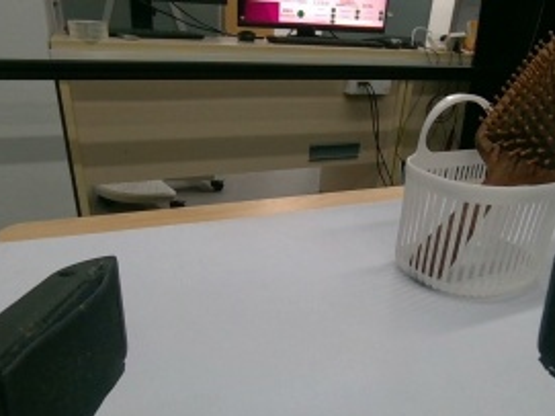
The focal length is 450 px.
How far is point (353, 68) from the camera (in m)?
1.21
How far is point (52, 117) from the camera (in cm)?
123.4
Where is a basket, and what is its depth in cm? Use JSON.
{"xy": [476, 230], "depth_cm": 32.9}
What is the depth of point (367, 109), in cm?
162.9
